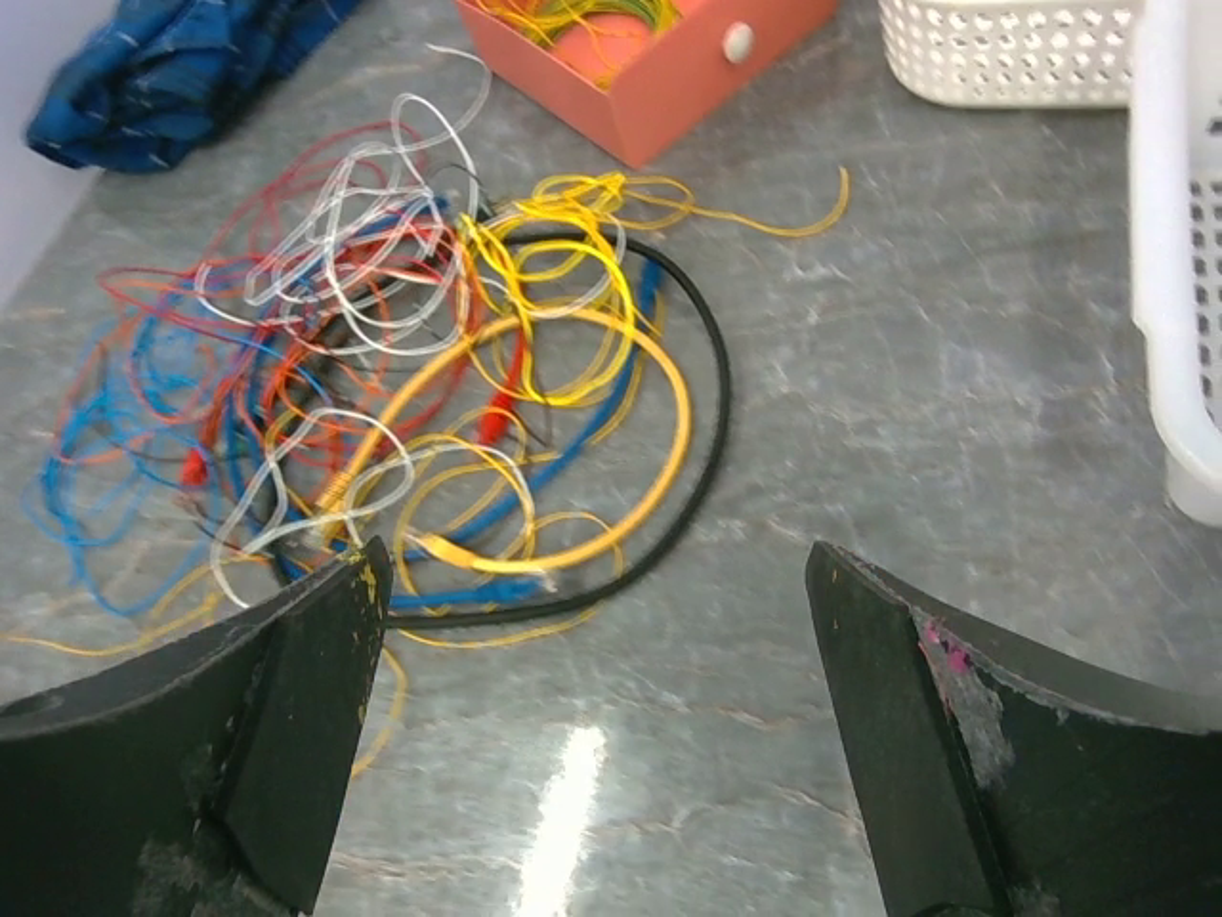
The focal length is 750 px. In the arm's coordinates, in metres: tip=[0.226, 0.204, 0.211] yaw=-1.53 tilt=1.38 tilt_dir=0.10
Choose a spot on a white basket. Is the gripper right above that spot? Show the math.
White basket: pixel (969, 52)
Going straight down, the gripper lands at: (734, 726)
Error right in the image ≈ 0.157 m
Error up in the image ≈ 0.314 m
Image right, in the arm's axes = (cos(yaw), sin(yaw)) = (cos(-1.53), sin(-1.53)) = (0.041, -0.999)
Image up, in the arm's axes = (-sin(yaw), cos(yaw)) = (0.999, 0.041)
Move = error right * image right + error up * image up = 0.157 * (0.041, -0.999) + 0.314 * (0.999, 0.041) = (0.320, -0.144) m
Target = tip + move = (0.226, 0.204) + (0.320, -0.144) = (0.546, 0.060) m
Length of the move = sqrt(0.320^2 + (-0.144)^2) = 0.351 m
Lined up (within 0.02 m)? 0.351 >= 0.02, so no
